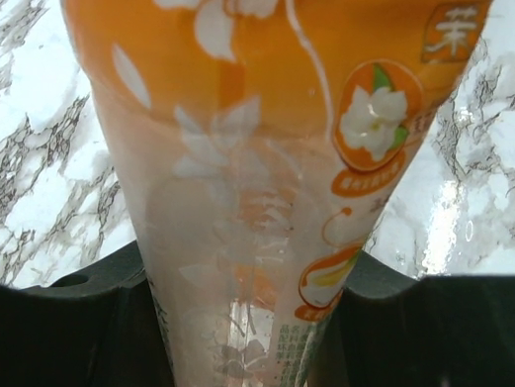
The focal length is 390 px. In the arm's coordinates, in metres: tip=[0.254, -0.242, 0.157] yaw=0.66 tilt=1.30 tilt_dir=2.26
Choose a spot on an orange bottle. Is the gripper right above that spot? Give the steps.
Orange bottle: at (272, 60)
Where the gripper would land: (248, 207)
Error right in the picture ≈ 0.020 m
Error up in the picture ≈ -0.012 m (measured parallel to the ground, though from here the point appears above the landing spot)
Picture right, in the arm's axes = (cos(yaw), sin(yaw)) = (cos(0.66), sin(0.66)) = (0.790, 0.613)
Picture up, in the arm's axes = (-sin(yaw), cos(yaw)) = (-0.613, 0.790)
Move = error right × picture right + error up × picture up = 0.020 × (0.790, 0.613) + (-0.012) × (-0.613, 0.790) = (0.023, 0.003) m
Target = tip + move = (0.254, -0.242) + (0.023, 0.003) = (0.277, -0.239) m
Distance to move = √(0.023² + 0.003²) = 0.023 m
Lined up (within 0.02 m)? 0.023 ≥ 0.02, so no
